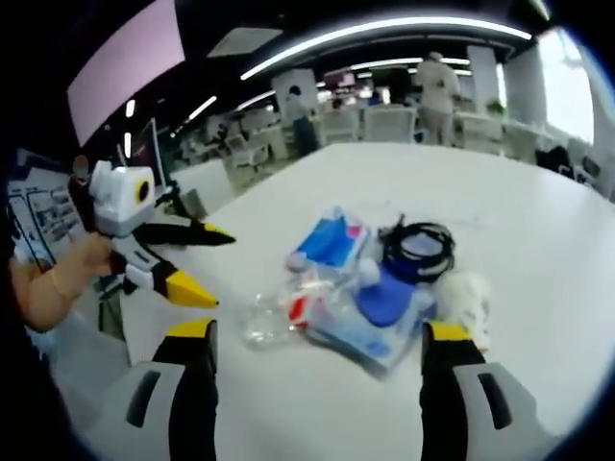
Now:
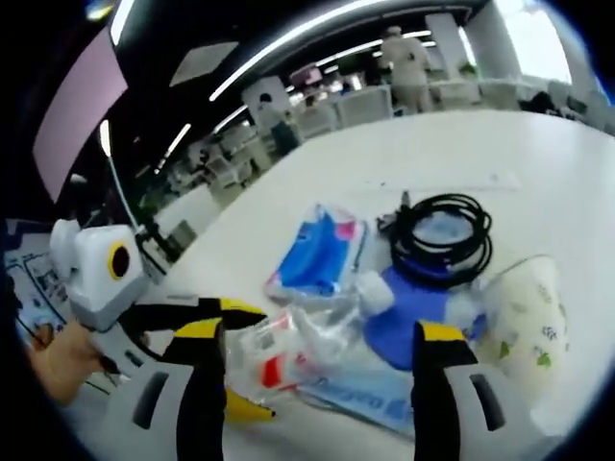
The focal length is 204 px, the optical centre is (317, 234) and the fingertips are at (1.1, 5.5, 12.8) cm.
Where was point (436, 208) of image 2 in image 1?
[421, 230]
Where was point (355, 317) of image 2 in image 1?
[351, 285]
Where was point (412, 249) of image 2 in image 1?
[398, 254]
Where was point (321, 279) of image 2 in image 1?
[331, 261]
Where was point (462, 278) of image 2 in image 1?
[427, 278]
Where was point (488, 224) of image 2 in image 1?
[453, 248]
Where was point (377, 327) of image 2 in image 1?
[365, 295]
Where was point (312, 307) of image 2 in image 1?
[324, 274]
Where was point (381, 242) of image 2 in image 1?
[378, 244]
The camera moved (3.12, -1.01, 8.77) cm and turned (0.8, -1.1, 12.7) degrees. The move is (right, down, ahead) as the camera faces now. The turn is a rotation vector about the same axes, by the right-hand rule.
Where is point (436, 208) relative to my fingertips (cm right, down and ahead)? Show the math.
Match in image 1: (421, 230)
Lens distortion: too large to triangulate
Depth by eye ≈ 19.4 cm
Right of the camera ≈ 13.0 cm
Down from the camera ≈ -2.7 cm
Offset = (right, down, depth) - fingertips = (13.0, -2.7, 19.4) - (1.1, 5.5, 12.8) = (11.9, -8.2, 6.6) cm
Between the fingers? no
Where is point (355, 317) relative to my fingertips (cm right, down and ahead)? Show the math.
Match in image 1: (351, 285)
Lens distortion: too large to triangulate
Depth by eye ≈ 16.2 cm
Right of the camera ≈ 3.2 cm
Down from the camera ≈ 7.1 cm
Offset = (right, down, depth) - fingertips = (3.2, 7.1, 16.2) - (1.1, 5.5, 12.8) = (2.1, 1.6, 3.4) cm
Between the fingers? no
